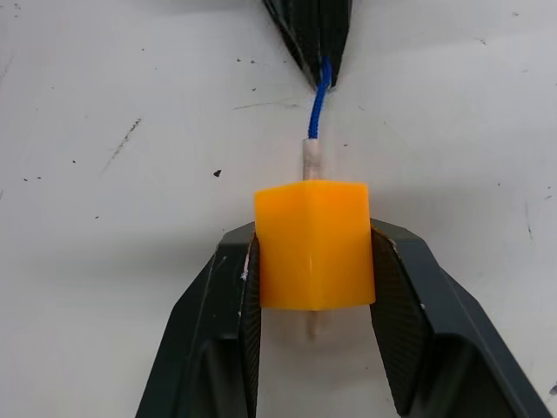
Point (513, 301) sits 9.9 cm from the camera.
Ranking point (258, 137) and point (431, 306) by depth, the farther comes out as point (258, 137).
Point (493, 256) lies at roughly 10.2 cm from the camera.
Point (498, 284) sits 10.0 cm from the camera.
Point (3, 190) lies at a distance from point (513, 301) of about 16.3 cm.
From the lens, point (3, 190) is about 10.9 cm away.
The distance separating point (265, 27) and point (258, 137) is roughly 4.2 cm.
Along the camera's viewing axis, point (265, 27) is 11.9 cm out.
